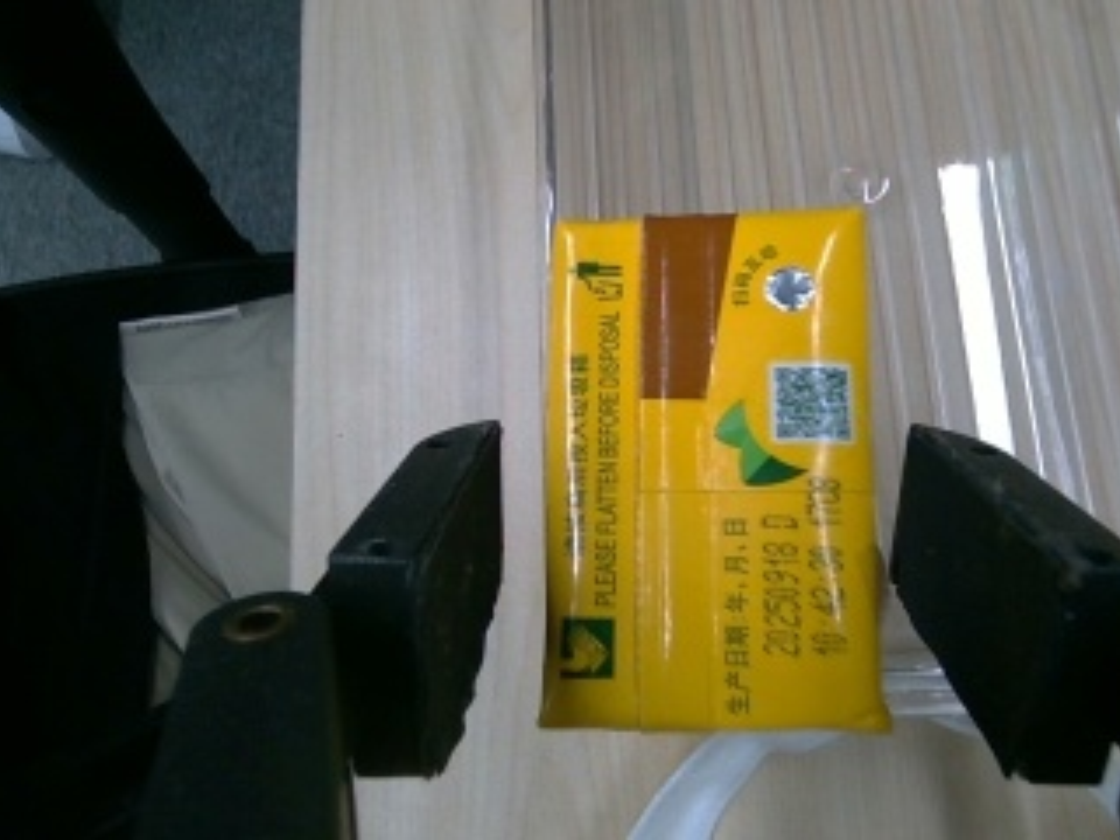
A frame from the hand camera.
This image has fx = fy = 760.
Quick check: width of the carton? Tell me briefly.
roughly 3.8 centimeters
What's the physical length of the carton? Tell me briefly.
6.2 centimeters end to end.
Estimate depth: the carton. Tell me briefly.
Close to 8.9 centimeters.
